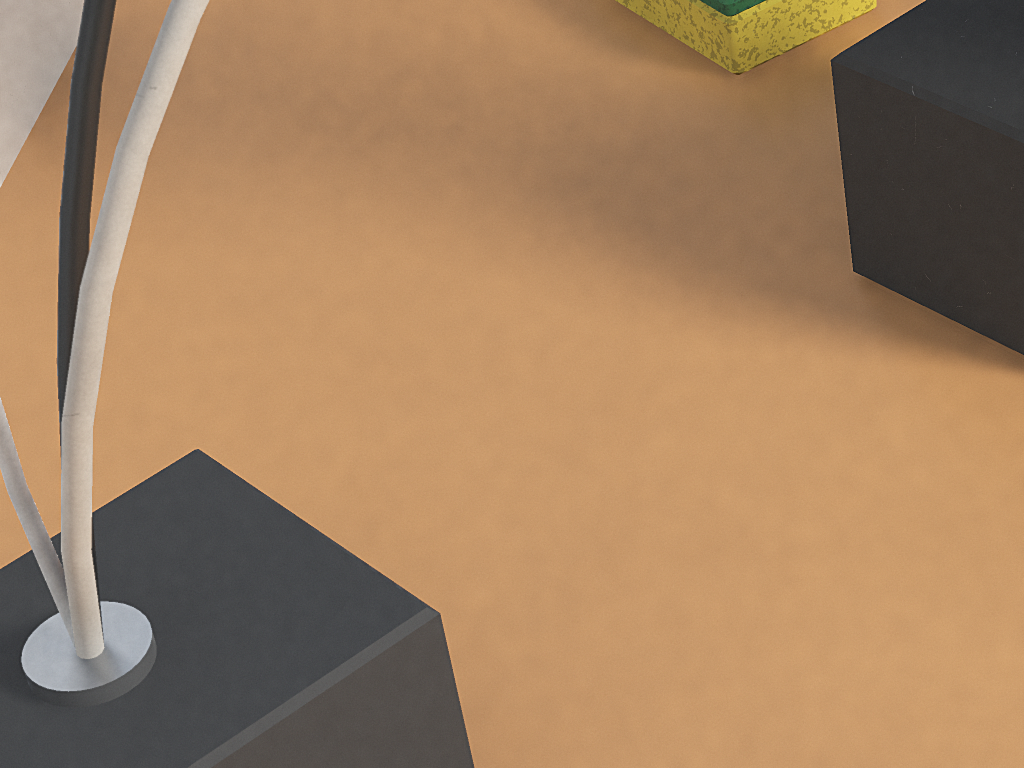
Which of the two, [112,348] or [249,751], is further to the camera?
[112,348]

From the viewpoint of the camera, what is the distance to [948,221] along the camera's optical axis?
845 mm

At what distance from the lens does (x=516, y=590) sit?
31.69 inches

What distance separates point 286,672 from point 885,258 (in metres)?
0.265

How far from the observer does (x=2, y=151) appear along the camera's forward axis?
1.008 meters

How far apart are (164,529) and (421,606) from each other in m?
0.074

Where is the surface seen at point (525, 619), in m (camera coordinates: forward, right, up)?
(0.795, 0.003, -0.060)

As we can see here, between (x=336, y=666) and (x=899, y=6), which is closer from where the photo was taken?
(x=336, y=666)

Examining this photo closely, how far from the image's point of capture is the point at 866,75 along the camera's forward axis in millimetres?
841

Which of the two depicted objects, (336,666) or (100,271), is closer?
(100,271)

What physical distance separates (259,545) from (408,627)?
50 mm

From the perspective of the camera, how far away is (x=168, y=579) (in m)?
0.719

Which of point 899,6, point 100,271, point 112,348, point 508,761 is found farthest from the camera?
point 899,6

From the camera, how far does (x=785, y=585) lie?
790 millimetres

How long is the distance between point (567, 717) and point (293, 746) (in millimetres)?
101

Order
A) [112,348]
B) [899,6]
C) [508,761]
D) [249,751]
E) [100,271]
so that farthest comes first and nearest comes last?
[899,6], [112,348], [508,761], [249,751], [100,271]

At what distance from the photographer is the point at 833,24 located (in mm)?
1001

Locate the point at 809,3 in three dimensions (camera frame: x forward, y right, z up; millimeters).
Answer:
(991, 95, 122)

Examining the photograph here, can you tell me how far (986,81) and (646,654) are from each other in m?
0.182

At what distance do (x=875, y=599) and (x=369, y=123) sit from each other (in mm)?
296

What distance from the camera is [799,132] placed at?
3.146ft

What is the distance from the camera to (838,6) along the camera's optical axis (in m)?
0.999

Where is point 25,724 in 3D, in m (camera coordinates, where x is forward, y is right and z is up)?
(0.686, -0.108, -0.075)
